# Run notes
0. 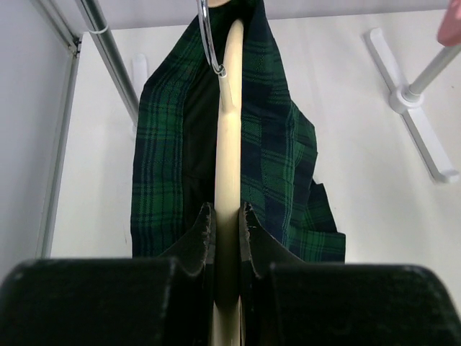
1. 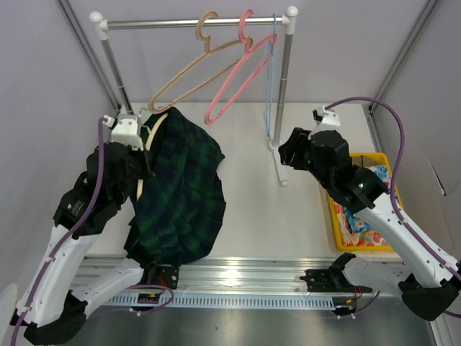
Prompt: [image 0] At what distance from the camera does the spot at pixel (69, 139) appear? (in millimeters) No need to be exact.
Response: 548

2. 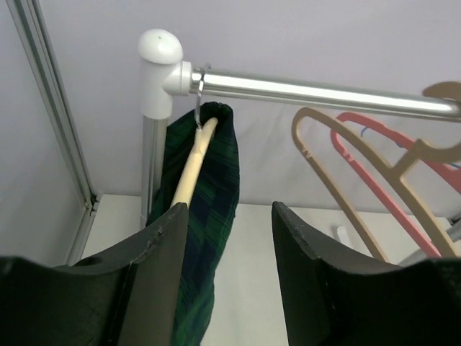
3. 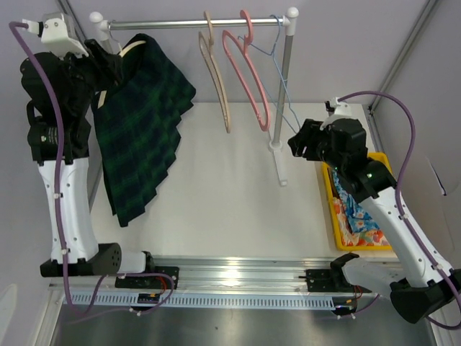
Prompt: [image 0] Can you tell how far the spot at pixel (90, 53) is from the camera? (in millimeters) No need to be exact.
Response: 628

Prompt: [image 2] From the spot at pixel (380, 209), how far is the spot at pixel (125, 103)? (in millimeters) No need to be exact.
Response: 802

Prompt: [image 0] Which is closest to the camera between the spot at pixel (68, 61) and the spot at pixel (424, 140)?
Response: spot at pixel (424, 140)

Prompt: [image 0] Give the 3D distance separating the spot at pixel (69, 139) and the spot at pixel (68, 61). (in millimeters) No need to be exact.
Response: 223

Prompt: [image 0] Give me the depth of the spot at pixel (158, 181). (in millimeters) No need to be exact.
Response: 168

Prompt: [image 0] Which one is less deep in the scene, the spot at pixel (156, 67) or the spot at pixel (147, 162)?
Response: spot at pixel (147, 162)

